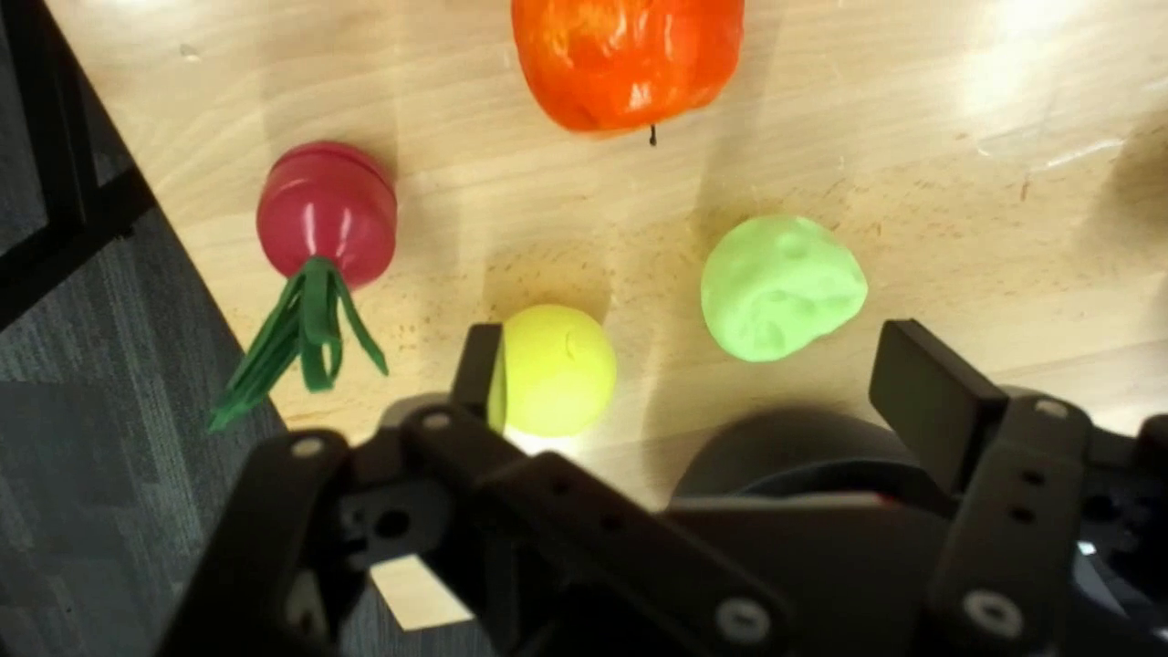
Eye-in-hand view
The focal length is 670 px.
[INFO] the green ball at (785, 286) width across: 0.060 meters
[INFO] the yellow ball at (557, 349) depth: 0.277 meters
